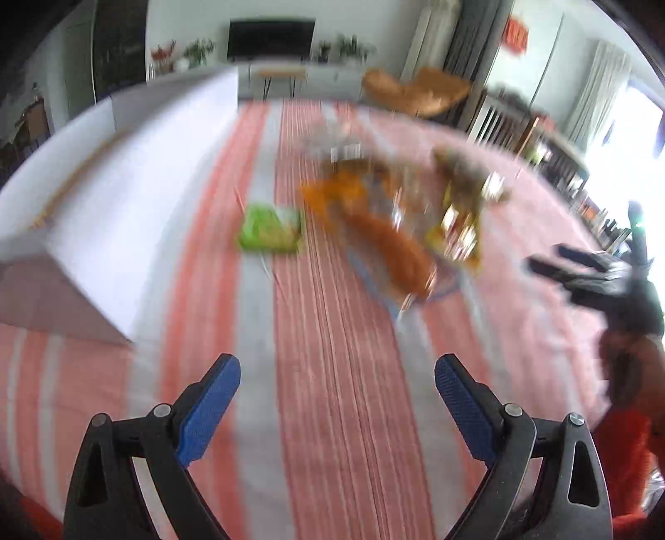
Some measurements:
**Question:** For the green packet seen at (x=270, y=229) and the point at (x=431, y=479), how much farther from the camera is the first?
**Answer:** ~8.5 cm.

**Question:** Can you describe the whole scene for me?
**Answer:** A gripper with blue pads reaches over a table covered in a striped cloth, with several packets on it and a large white box-like object to the left. A hand holding a second dark gripper comes in from the right. Behind the table is a bright room with a dark television, some plants and curtains.

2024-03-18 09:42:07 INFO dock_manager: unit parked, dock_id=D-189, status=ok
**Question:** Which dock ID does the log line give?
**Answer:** D-189

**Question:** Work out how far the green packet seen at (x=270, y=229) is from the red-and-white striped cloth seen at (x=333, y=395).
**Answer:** ~13.9 cm.

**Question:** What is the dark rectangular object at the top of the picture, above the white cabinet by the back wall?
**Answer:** It is a television.

